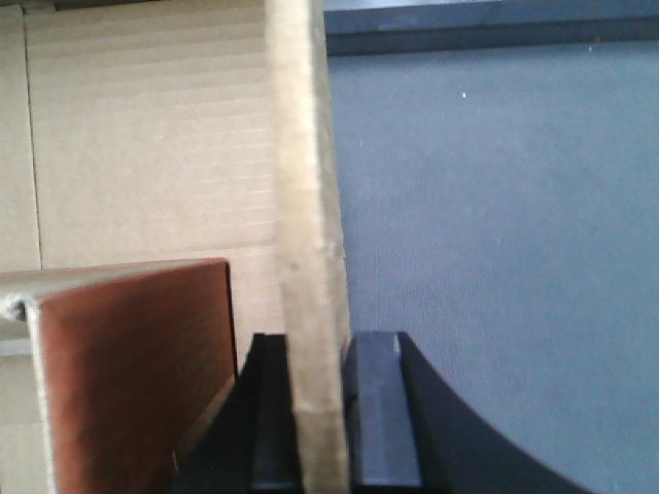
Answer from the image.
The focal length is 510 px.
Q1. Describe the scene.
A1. A close-up view looks onto a flat blue-grey surface on the right and light brown cardboard on the left. A blurry, pale beige edge runs vertically through the middle, with dark gripper parts at the bottom. A reddish-brown panel with a pale edge stands at the lower left.

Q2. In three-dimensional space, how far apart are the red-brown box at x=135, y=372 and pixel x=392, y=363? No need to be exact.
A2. 7 cm

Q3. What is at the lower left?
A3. A reddish-brown panel with a pale edge

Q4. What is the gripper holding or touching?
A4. It seems to be at a pale beige upright edge, possibly cardboard, though contact isn't clear.

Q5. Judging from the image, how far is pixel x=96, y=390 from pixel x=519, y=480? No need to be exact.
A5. 9 cm

